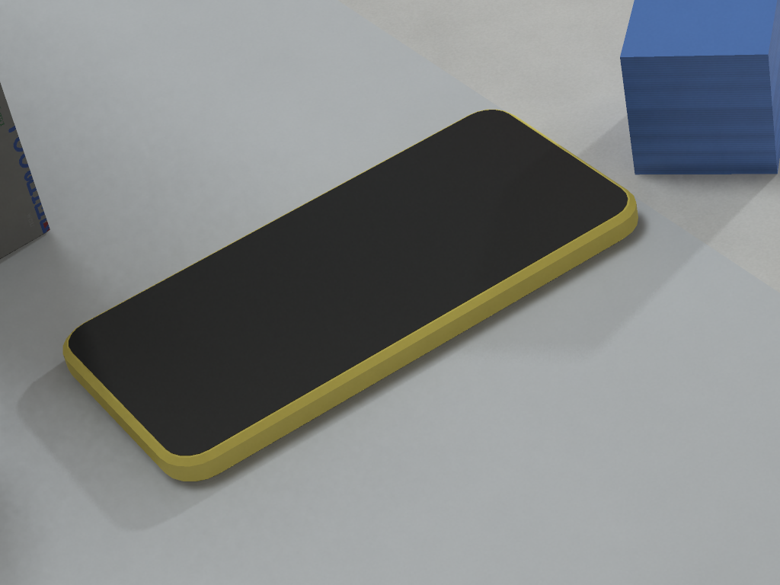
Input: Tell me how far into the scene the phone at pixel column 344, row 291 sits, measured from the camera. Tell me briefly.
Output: It's about 0.565 meters away.
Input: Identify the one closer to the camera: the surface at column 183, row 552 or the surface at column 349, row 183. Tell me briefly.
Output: The surface at column 183, row 552 is nearer.
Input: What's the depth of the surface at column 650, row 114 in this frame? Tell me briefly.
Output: Its depth is about 0.583 meters.
